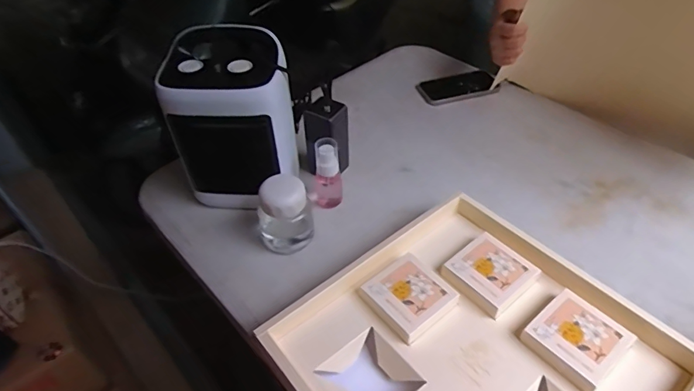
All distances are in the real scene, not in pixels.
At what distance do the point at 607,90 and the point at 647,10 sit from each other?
18.0cm

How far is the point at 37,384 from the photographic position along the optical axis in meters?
0.861

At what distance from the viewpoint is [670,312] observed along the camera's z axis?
574 mm

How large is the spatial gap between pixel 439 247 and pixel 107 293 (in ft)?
3.524

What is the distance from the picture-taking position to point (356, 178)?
0.764m

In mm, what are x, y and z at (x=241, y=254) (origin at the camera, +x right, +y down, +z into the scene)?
(-156, 87, 666)

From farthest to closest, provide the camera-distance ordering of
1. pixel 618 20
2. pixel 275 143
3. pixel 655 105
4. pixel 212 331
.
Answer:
1. pixel 212 331
2. pixel 655 105
3. pixel 618 20
4. pixel 275 143

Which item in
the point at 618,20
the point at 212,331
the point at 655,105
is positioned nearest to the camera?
the point at 618,20

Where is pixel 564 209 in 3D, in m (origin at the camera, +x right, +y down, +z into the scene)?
(0.342, 0.022, 0.709)

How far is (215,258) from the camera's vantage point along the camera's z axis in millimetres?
658

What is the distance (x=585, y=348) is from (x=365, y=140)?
468 mm

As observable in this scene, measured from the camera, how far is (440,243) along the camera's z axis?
0.615 m

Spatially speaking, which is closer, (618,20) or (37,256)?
(618,20)

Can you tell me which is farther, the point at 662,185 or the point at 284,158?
the point at 662,185

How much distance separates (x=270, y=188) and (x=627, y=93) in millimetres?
861

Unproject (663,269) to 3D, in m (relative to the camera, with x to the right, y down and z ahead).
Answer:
(0.439, 0.103, 0.625)

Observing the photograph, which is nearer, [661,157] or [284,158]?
[284,158]

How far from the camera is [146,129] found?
1580 millimetres

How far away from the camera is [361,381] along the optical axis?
0.516m

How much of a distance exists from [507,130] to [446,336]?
1.580ft

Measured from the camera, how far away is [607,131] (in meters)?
0.866

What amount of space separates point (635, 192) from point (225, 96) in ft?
2.126

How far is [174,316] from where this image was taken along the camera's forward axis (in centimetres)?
133.2
